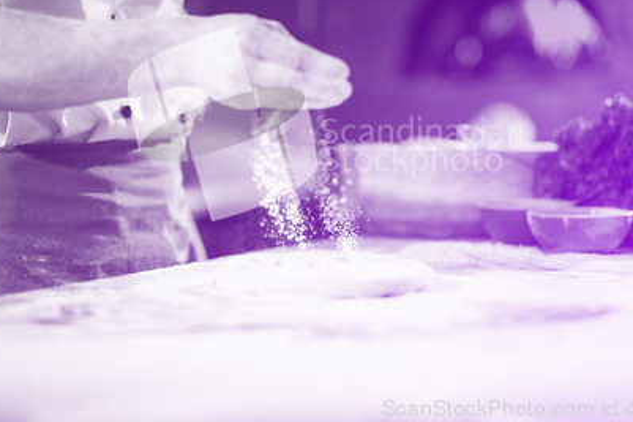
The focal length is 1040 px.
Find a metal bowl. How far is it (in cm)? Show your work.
Location: (580, 228)
Opposite edges: (529, 228), (629, 228)
Size in the image = 629 - 529 = 100 px
Actual size ≈ 14.5 cm
Distance = focal length × actual size / size in the image = 1040 × 14.5 / 100 = 150.8 cm
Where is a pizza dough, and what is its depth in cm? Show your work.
Location: (321, 274)
Opposite edges: (217, 272), (431, 275)
Size in the image = √((431 - 217)² + (275 - 272)²) = 214 px
Actual size ≈ 25.3 cm
Distance = focal length × actual size / size in the image = 1040 × 25.3 / 214 = 123.0 cm
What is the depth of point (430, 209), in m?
1.782
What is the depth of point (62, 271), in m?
1.582
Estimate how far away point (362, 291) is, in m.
1.198
